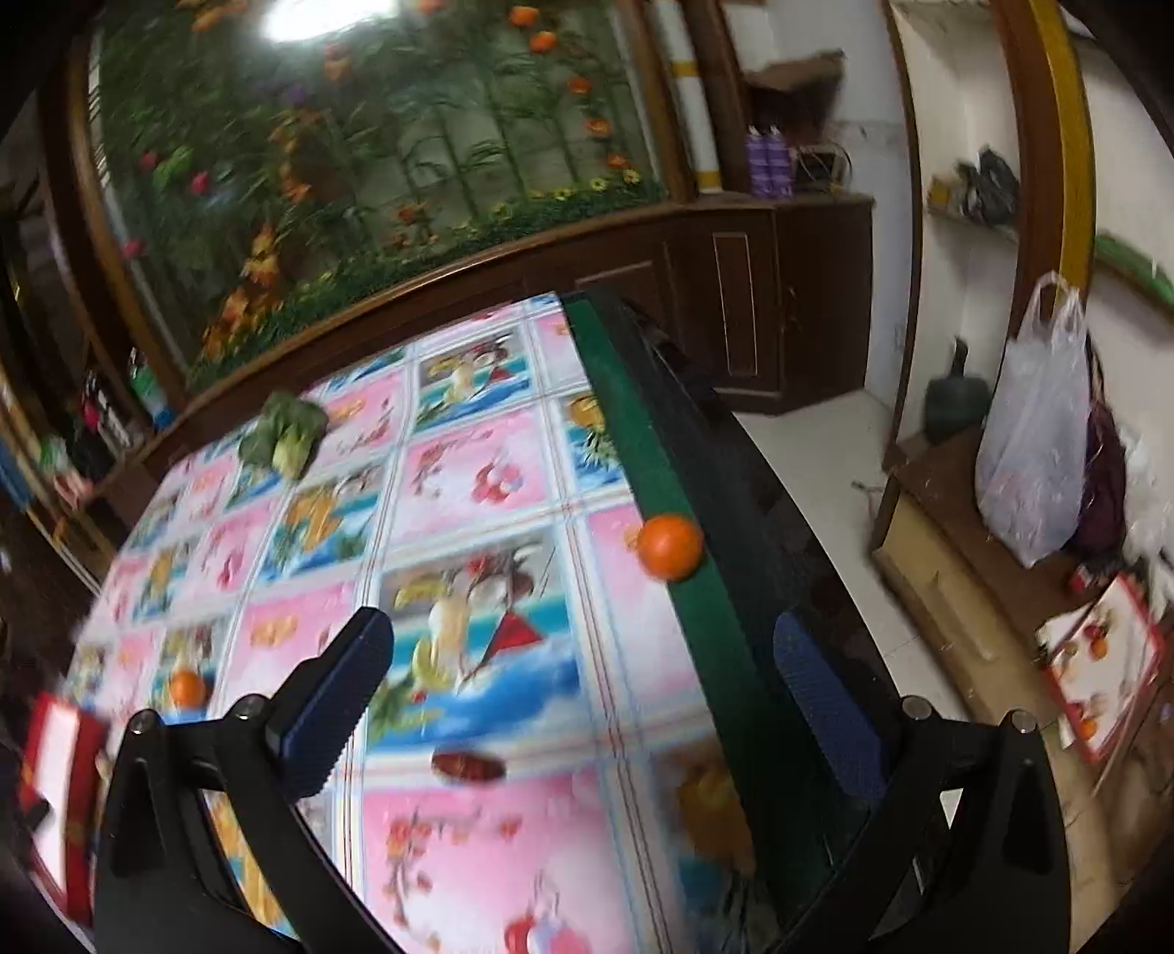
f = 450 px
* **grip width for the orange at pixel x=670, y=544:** 1.3 inches
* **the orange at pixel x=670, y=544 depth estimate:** 8.4 inches
